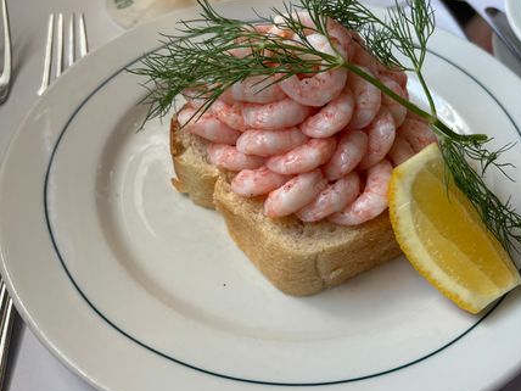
From the viewpoint of this photo, the fresh dill sprig is 30.2 cm away.
The lemon wedge at pixel <447, 234> and the fresh dill sprig at pixel <286, 57> sit about 9.2 cm from each other.
Side to side, the width of the pile of small shrimp is about 10.1 cm.
